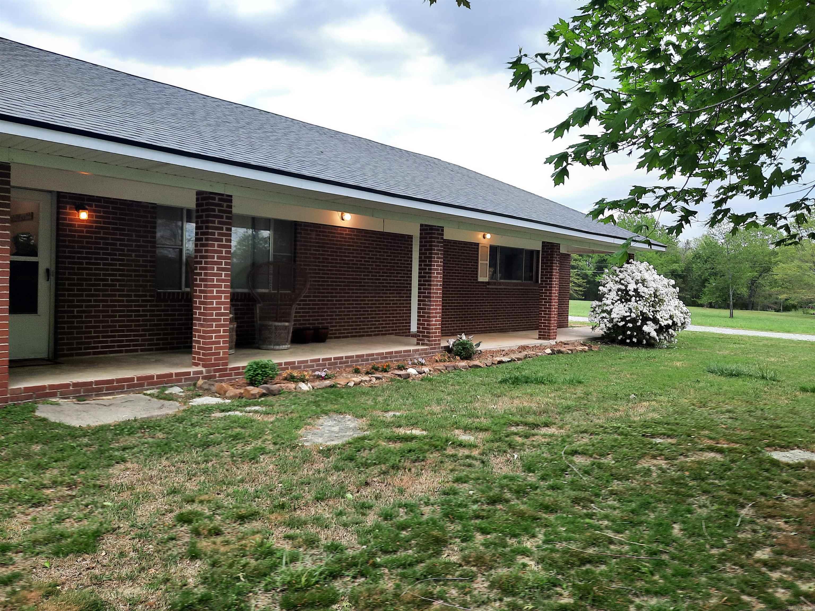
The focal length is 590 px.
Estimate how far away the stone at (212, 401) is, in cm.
604.6
